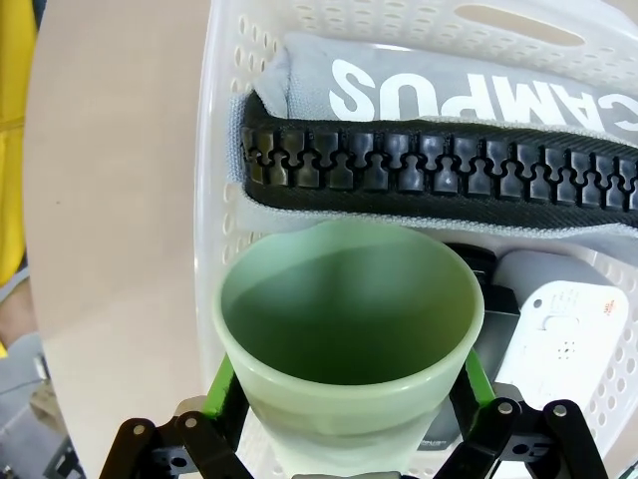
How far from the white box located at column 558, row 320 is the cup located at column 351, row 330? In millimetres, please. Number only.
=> 99
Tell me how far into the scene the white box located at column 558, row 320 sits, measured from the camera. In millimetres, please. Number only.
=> 142
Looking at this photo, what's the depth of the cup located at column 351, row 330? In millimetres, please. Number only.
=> 151
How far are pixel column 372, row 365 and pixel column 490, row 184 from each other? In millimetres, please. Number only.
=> 103
